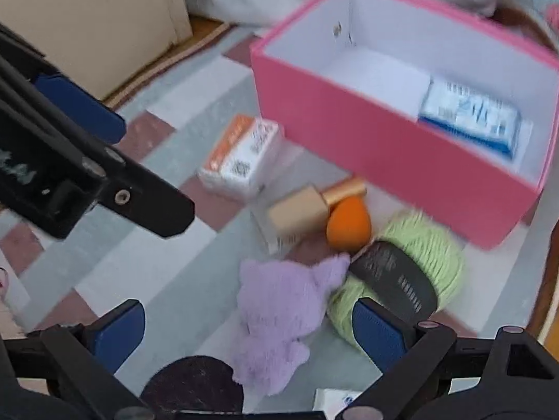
Q1. Before grasping, the arm should get the green yarn ball into the image centre. Should the camera yaw right or left?
A1. right

Q2. Does reaching the orange-and-white packet at (x=245, y=158) with the camera take a longer move than reaching the green yarn ball?
A2. yes

Q3. Dragging a cursor across the photo from the right edge to the left edge, which would it pass first, the blue wipes pack or the foundation bottle at (x=313, y=202)?
A3. the blue wipes pack

Q4. Which way would a fan aimed from the purple plush at the blue wipes pack push the air, left or right as seen by the camera?
A4. right

Q5. Suppose someone mistakenly exchanged the positions of the orange-and-white packet at (x=245, y=158) and the green yarn ball. Would the orange-and-white packet at (x=245, y=158) end up on the left or right of the green yarn ball from this camera's view?
A5. right

Q6. Using a camera frame where z increases straight out from the lens, is the z value of the green yarn ball smaller than that of the blue wipes pack?
A6. yes

